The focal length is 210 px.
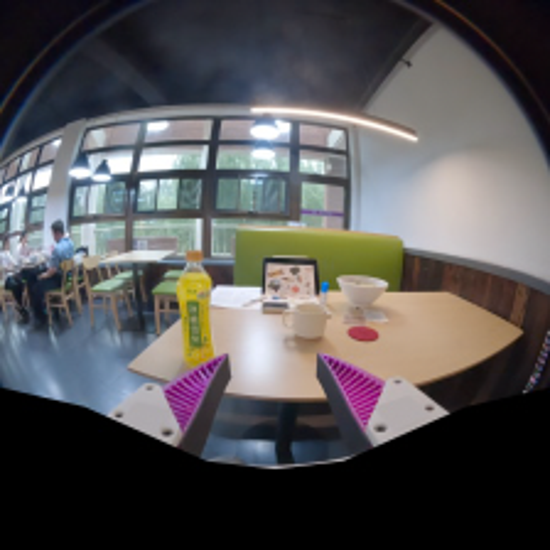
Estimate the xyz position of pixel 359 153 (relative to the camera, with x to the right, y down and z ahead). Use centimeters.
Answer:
(138.3, -199.7, 295.6)

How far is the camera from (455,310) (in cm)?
68.2

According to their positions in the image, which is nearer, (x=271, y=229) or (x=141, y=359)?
(x=141, y=359)

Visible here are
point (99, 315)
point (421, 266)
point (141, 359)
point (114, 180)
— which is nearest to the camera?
point (141, 359)

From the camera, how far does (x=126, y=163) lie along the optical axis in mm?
2514

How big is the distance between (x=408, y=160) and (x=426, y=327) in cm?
196.3

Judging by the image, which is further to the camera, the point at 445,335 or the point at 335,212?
the point at 335,212

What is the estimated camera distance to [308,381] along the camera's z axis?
1.154ft

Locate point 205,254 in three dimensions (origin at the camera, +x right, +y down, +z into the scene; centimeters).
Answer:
(-112.0, -30.9, 323.6)

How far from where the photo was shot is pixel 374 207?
8.698 ft

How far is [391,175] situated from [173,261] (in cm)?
305.1

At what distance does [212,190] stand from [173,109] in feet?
5.502

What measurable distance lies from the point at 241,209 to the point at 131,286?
2008 mm

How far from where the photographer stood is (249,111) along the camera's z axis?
9.157 feet

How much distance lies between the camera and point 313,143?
3135 mm

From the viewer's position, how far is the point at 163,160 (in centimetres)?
278.4

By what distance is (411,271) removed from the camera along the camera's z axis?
1.445 meters
